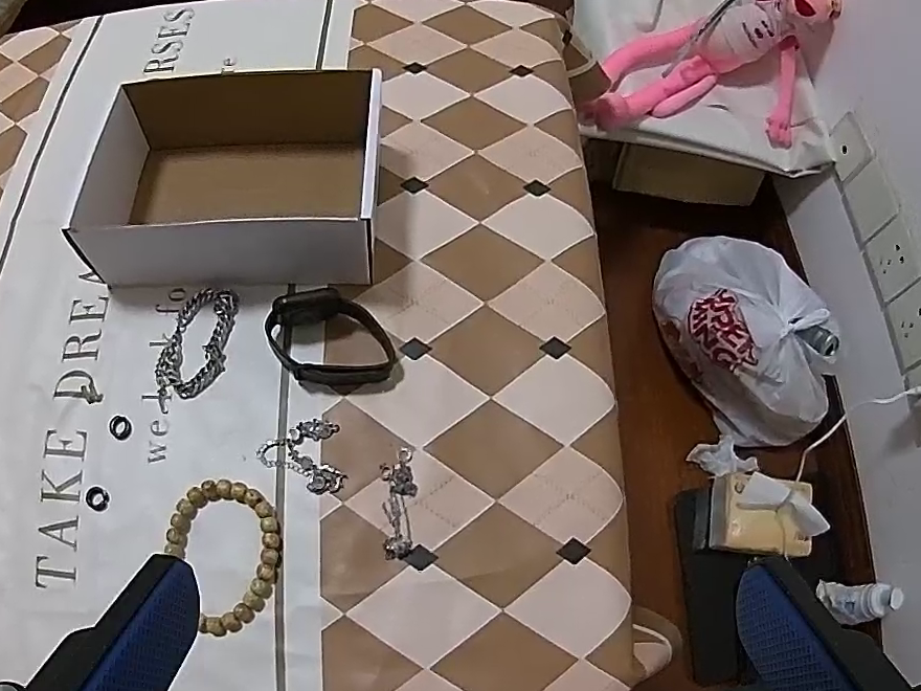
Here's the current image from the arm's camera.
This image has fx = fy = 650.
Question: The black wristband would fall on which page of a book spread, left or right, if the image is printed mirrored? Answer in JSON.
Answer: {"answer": "right"}

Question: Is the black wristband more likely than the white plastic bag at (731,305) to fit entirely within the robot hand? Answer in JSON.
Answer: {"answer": "yes"}

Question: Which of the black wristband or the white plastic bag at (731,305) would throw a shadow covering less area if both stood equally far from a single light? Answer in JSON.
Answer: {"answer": "the black wristband"}

